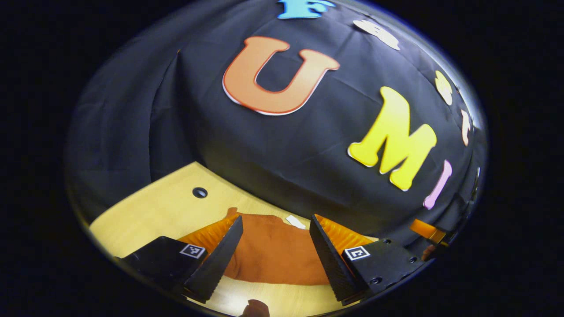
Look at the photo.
**How far is the surface at (315,171) from me, looking through this camera, in cm?**
44.5 centimeters

**Distance of the surface at (176,88) from the lens, in cm?**
36.1 centimeters

**Estimate the distance between the camera and the surface at (321,97). Measure in cm.**
36.7 centimeters

**Which is nearest the camera out of the surface at (207,236) and the surface at (240,212)?**
the surface at (207,236)

**From the camera, how far is the surface at (369,137), in cm?**
37.9 centimeters

**Calculate the distance from the surface at (240,212) to the surface at (176,88). Measure in cm.**
60.7 centimeters

**Depth reading at the surface at (194,151), in cm?**
54.5 centimeters

